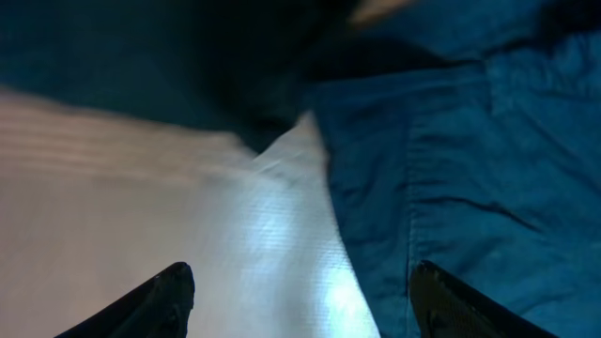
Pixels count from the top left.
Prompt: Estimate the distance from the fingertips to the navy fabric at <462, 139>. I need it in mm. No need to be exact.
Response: Approximately 168 millimetres.

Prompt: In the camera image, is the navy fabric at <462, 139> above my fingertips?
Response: Yes.

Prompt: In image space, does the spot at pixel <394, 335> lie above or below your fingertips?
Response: Below.

